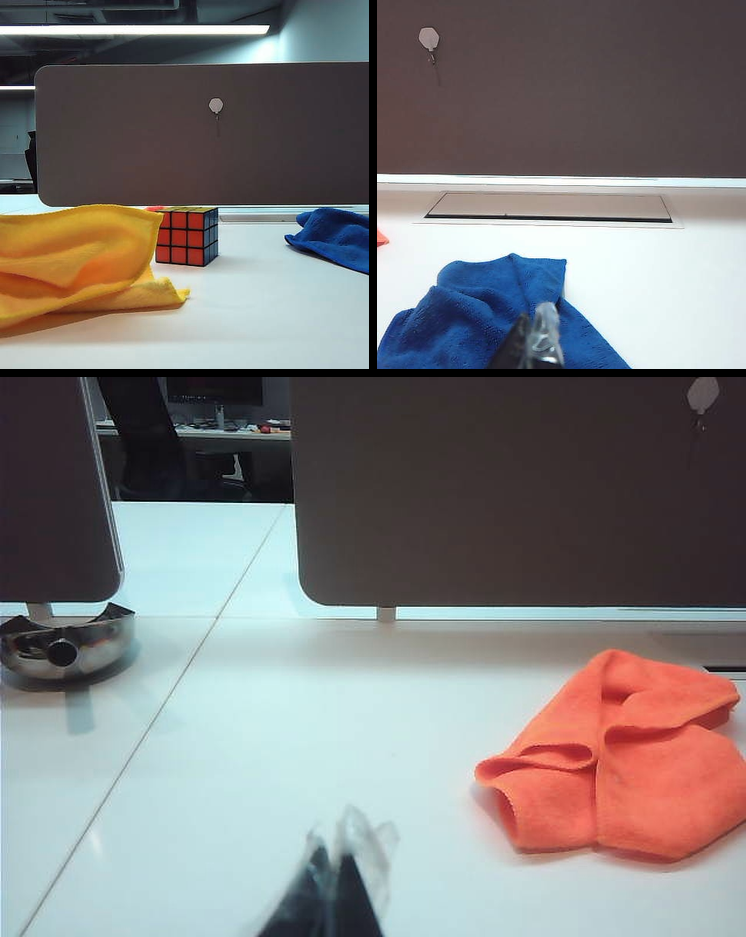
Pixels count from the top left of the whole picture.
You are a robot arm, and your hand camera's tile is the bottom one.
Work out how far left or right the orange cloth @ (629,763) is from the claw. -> It comes to 18.0 centimeters to the right.
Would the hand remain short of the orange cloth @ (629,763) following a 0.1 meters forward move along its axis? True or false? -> true
